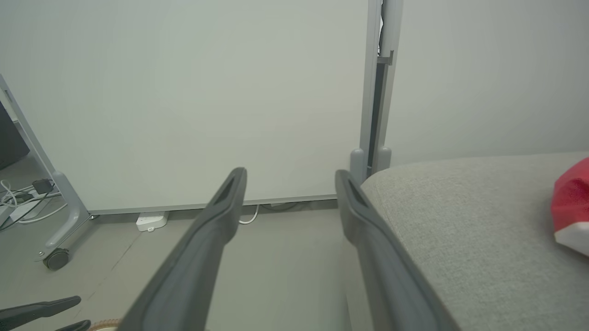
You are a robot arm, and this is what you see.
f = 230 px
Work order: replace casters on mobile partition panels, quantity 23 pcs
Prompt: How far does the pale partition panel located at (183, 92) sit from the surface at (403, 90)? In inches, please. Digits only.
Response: 22.7

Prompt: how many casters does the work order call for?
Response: 23 pcs

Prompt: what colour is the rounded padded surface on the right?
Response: It's light grey.

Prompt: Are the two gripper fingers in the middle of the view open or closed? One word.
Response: Open

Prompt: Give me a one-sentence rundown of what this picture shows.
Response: Two dark gripper fingers point toward large pale panels on wheeled frames, with a grey padded surface and a red and white item on the right and some cables on the floor to the left.

